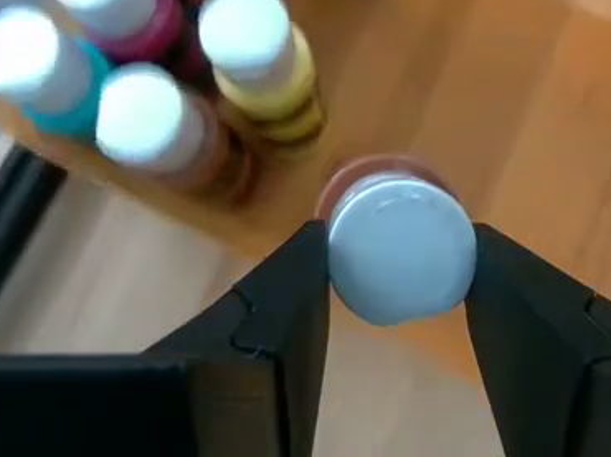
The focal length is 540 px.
Would you mind estimating how wide the pale cap at <398, 251> is? A rough figure will do. Say it as you would aloud.
Answer: One inch.
